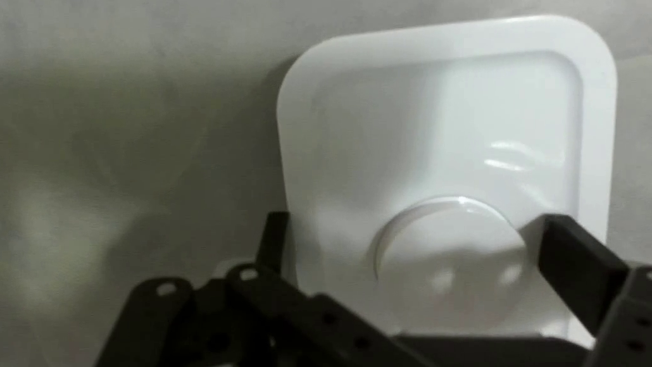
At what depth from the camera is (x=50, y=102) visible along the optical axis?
0.615 feet

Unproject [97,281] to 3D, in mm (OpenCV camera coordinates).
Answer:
(-104, 45, 214)

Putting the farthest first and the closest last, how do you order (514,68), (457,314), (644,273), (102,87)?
1. (102,87)
2. (457,314)
3. (514,68)
4. (644,273)

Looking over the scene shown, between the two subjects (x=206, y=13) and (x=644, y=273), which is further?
(x=206, y=13)

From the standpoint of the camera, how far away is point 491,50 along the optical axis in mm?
138

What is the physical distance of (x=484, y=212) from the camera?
153mm

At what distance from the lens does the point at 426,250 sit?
157 millimetres

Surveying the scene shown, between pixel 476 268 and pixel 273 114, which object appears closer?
pixel 476 268

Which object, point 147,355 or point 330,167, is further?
point 330,167

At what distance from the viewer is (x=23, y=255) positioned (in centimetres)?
21.2

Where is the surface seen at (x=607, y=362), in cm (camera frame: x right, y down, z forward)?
(4.7, 3.0, 7.8)

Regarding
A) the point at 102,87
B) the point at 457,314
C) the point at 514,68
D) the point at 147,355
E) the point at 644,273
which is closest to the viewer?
the point at 147,355

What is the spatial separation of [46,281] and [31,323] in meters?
0.026

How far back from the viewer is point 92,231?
20.6 cm

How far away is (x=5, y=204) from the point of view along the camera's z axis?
0.668ft

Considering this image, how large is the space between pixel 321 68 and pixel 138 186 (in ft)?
0.332

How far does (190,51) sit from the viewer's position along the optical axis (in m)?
0.178

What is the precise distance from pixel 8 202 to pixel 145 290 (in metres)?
0.137

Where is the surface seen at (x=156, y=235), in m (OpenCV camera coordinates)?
(-0.074, 0.023, 0.205)

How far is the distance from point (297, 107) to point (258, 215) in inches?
2.60

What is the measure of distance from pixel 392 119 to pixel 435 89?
17mm

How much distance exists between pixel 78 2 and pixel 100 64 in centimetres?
2.3

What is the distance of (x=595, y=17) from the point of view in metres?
0.165
